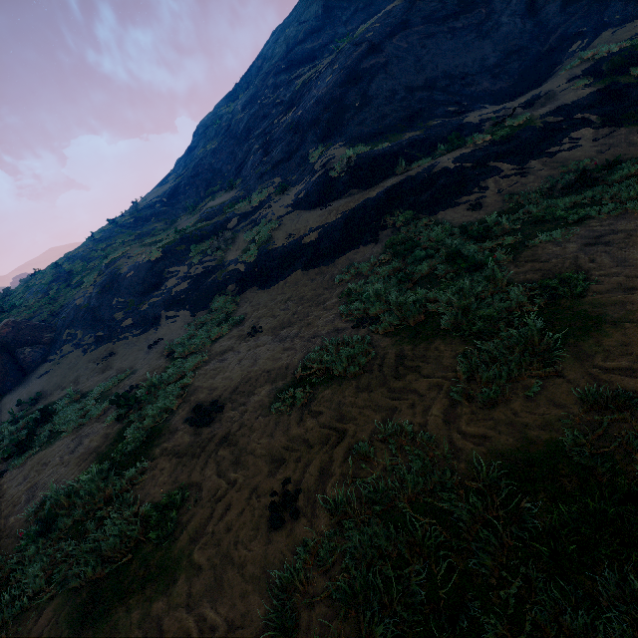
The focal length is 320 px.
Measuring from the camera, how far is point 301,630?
2.11 meters

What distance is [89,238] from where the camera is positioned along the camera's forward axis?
2583 centimetres

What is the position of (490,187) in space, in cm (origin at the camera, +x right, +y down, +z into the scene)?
(506, -386, 939)

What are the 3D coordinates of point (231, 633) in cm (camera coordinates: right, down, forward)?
(-62, 225, 228)

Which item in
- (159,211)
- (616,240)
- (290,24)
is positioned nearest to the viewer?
(616,240)

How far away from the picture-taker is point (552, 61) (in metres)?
14.7

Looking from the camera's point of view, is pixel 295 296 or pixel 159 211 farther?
pixel 159 211

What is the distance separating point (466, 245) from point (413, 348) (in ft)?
13.2

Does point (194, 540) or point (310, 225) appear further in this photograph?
point (310, 225)

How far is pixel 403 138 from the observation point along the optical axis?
13766 millimetres

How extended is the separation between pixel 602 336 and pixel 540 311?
2.80ft

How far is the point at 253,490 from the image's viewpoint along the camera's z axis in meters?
3.44

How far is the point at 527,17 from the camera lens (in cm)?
1591

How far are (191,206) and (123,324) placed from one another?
13044 millimetres

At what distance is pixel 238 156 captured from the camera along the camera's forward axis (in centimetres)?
2478

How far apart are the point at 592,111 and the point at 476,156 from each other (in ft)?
11.5

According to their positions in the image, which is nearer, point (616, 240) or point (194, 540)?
point (194, 540)

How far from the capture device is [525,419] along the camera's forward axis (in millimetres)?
2781

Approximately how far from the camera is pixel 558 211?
6.61m

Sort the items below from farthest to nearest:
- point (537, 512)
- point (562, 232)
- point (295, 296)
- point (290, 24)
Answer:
point (290, 24), point (295, 296), point (562, 232), point (537, 512)

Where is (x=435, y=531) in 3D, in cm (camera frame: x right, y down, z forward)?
(83, 152, 228)

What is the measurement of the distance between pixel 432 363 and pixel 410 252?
15.8 feet

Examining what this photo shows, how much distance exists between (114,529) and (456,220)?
31.4ft
